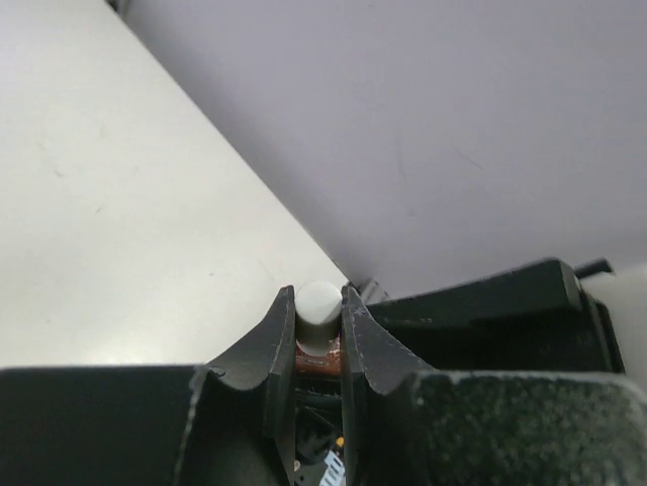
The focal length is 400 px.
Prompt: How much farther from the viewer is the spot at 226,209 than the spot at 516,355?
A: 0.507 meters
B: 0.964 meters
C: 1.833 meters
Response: A

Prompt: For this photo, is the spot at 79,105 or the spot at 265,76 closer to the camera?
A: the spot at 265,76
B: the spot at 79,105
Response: B

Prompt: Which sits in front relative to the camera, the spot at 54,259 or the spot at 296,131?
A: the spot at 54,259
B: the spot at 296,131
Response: A

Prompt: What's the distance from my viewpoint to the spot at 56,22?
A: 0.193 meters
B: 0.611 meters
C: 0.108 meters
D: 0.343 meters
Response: B

